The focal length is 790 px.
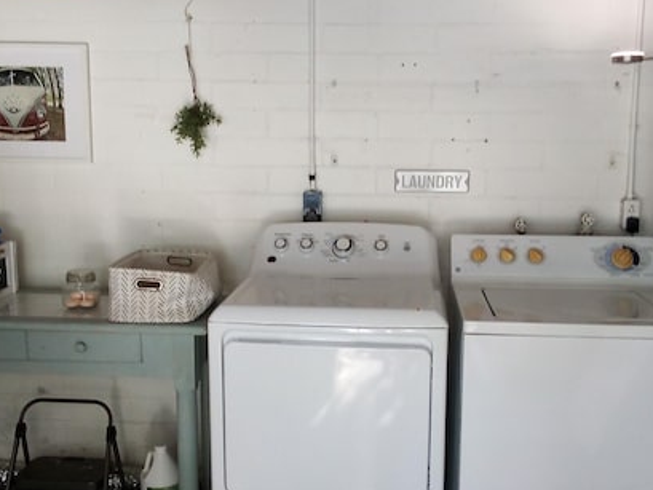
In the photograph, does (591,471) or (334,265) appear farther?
(334,265)

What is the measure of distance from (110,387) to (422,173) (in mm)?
1453

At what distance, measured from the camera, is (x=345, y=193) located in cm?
288

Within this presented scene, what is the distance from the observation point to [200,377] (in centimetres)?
259

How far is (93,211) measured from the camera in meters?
2.98

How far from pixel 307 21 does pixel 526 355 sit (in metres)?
1.43

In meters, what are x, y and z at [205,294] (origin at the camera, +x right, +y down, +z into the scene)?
(-0.40, 0.16, 2.56)

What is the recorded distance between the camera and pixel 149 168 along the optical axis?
294 centimetres

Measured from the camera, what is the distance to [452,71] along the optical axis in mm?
2800

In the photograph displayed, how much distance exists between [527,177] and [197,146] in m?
1.20

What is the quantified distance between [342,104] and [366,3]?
36cm

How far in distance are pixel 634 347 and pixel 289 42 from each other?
1563 millimetres

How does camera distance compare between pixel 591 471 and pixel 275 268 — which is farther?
pixel 275 268

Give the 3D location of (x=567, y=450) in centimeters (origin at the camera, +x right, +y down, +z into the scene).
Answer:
(67, 57, 217)

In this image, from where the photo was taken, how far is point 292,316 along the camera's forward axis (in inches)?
86.0

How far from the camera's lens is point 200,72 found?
2.87m

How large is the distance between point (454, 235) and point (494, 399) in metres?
0.74

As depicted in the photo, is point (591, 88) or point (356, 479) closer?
point (356, 479)

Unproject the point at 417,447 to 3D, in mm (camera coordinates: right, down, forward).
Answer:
(256, 570, 2193)

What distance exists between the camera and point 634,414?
7.00ft

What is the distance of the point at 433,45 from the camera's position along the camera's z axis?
9.16 feet
